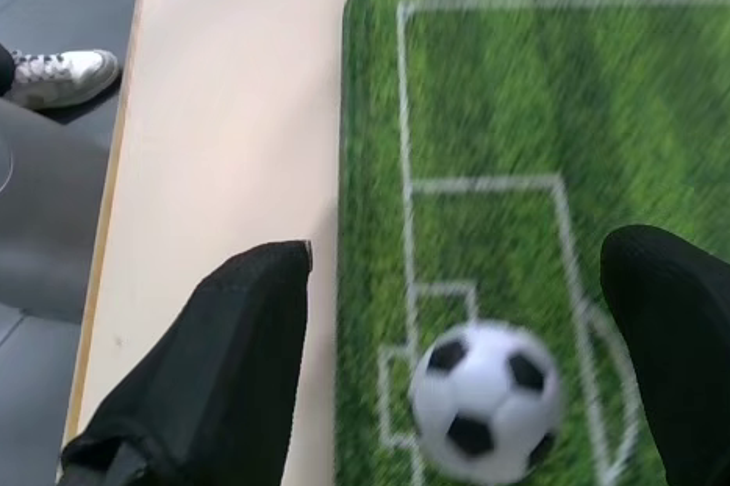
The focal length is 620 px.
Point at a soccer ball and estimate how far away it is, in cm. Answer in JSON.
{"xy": [483, 391], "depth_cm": 9.8}
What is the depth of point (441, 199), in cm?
13.3
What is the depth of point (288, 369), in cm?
9.7
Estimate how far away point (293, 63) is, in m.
0.150
